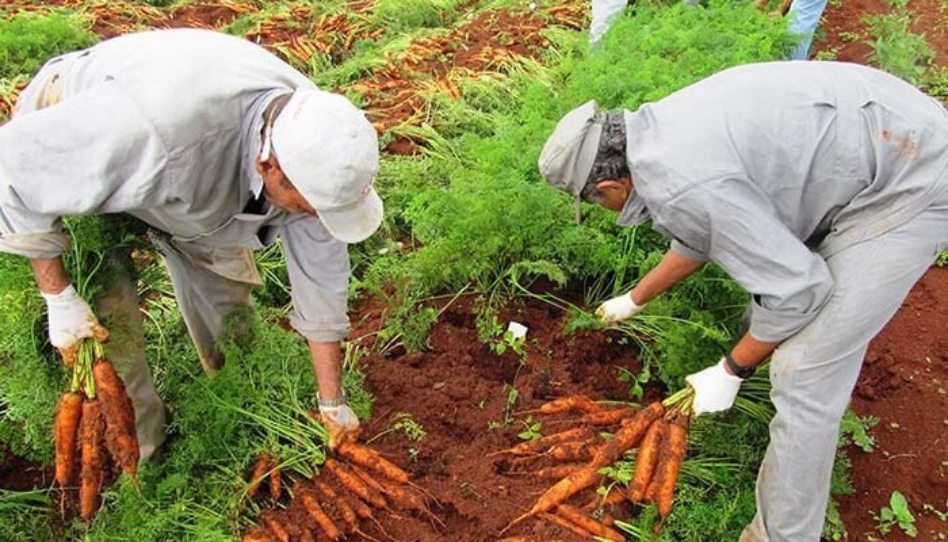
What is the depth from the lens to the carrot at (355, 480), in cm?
317.8
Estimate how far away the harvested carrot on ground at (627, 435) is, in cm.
320.7
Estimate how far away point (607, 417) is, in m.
3.404
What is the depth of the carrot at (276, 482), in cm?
318.6
